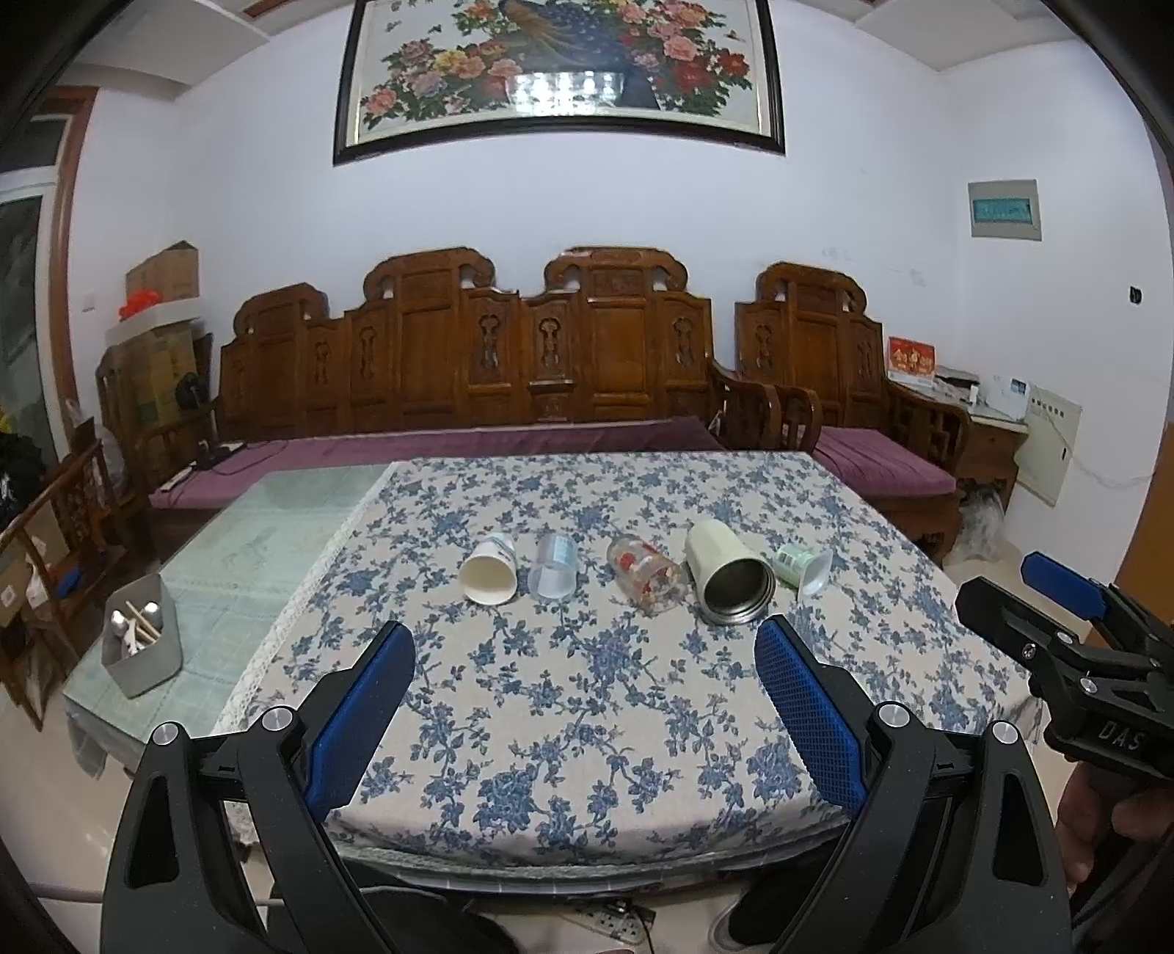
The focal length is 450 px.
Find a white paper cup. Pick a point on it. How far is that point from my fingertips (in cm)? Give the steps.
Where the fingertips would meet: pixel (586, 616), depth ~ 13.1 cm
White paper cup: pixel (486, 577), depth ~ 53.0 cm
Ahead = object depth - fingertip depth = 53.0 - 13.1 = 39.9 cm
Right of the fingertips ~ -12.1 cm
Down from the fingertips ~ 6.0 cm
Distance = sqrt(ahead**2 + right**2 + down**2) = sqrt(39.9**2 + (-12.1)**2 + 6.0**2) = 42.1 cm
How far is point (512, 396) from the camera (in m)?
1.578
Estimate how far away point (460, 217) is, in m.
1.402
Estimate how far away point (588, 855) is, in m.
0.285
